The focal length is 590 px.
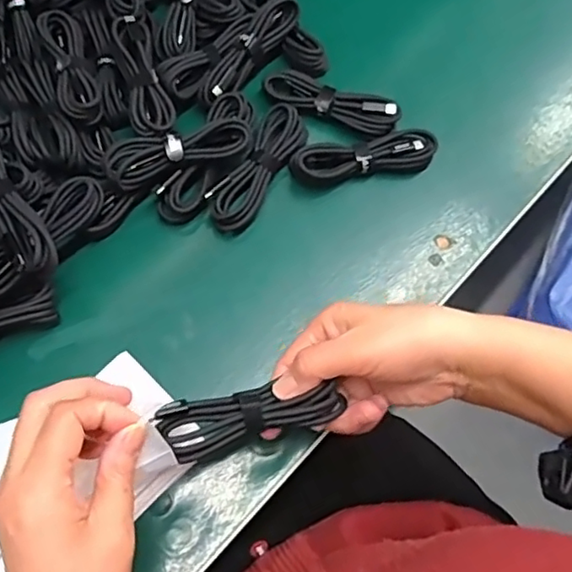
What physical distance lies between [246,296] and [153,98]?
166mm

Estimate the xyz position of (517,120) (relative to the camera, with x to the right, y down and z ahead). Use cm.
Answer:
(48.3, -34.8, 125.7)

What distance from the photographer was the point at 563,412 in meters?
0.344

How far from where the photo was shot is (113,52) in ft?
1.525

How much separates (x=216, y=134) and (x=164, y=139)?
40 millimetres

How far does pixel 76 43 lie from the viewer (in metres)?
0.450

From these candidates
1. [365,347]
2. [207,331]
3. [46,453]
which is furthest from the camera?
[207,331]

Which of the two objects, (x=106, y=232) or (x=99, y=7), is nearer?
(x=106, y=232)

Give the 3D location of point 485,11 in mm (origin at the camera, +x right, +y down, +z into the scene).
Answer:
(377, -521, 1123)

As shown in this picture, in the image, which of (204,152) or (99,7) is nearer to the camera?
(204,152)

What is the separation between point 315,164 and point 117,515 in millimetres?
289

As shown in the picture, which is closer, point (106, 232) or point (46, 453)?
point (46, 453)

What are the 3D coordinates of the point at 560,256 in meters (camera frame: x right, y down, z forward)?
(0.498, -0.055, 1.115)

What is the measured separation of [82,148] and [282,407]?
246 mm

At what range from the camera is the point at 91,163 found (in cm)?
43.5

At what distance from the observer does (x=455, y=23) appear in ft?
3.785

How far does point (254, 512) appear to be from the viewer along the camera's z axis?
374 mm

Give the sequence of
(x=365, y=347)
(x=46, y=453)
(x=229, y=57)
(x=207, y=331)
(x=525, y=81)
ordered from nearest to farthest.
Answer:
(x=46, y=453), (x=365, y=347), (x=207, y=331), (x=229, y=57), (x=525, y=81)

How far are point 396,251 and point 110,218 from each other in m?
0.214

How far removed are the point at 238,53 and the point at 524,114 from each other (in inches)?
37.70

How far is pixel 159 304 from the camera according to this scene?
424 mm

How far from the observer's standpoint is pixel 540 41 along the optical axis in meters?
1.132

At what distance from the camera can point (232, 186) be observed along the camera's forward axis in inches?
17.14
